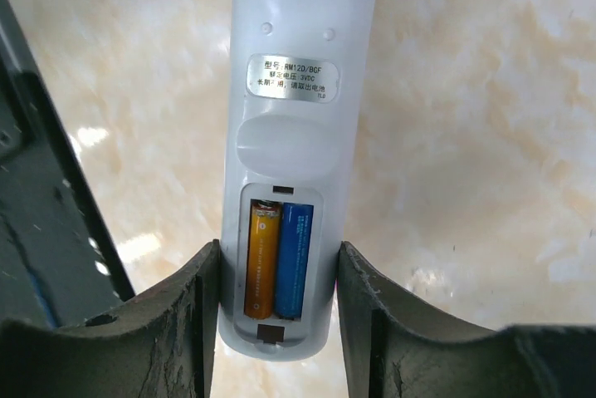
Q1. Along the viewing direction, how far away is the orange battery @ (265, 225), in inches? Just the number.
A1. 4.8

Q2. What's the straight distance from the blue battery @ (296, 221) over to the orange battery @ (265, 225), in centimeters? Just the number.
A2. 1.1

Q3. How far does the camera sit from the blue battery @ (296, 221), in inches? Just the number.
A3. 4.8

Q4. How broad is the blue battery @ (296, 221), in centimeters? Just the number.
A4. 1.0

